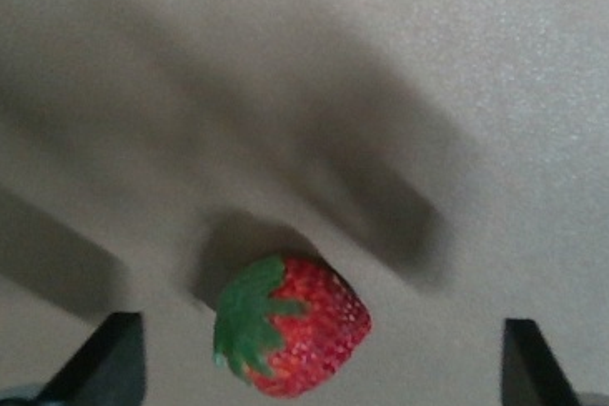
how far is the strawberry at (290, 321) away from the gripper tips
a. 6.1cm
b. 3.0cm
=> b.
